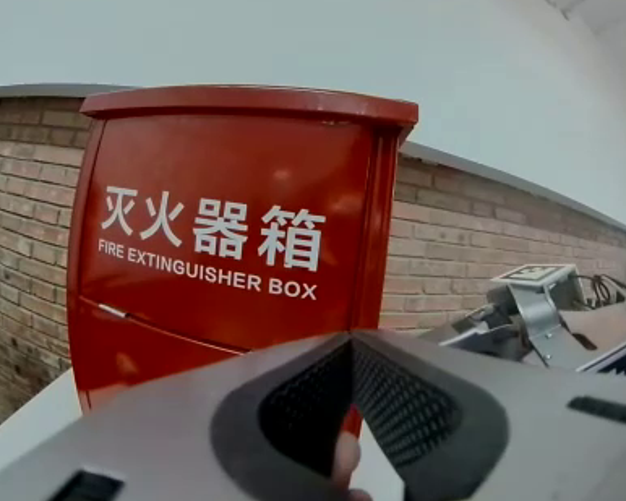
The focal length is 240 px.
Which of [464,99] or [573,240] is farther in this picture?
[573,240]

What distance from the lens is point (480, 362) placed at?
0.240 ft

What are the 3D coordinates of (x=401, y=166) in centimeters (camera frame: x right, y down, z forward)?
(27.7, -26.4, 70.5)

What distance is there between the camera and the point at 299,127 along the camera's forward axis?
174 mm

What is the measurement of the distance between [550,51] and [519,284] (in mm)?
1420

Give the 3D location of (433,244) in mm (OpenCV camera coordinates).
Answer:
(397, -13, 749)

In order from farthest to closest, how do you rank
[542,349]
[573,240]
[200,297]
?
[573,240] > [200,297] > [542,349]

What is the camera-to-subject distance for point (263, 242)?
186 millimetres

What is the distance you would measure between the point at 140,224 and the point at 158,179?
44 millimetres

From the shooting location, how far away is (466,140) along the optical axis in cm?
57.7

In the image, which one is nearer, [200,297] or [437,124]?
[200,297]

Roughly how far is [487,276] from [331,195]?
91.1 centimetres

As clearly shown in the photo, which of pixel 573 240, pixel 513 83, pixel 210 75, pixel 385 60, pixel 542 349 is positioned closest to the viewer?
pixel 542 349

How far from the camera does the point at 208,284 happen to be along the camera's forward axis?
0.644ft

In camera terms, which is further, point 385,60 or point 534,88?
point 534,88

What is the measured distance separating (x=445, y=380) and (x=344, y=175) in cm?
14.5

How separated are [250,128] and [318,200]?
82 millimetres

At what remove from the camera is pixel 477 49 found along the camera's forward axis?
0.542 m

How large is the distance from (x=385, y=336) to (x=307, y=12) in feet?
2.466

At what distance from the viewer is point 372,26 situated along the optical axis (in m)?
0.491

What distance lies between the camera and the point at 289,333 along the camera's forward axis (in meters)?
0.191

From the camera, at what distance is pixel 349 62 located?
0.500 metres

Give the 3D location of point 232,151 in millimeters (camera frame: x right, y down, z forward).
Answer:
(-66, -77, 184)
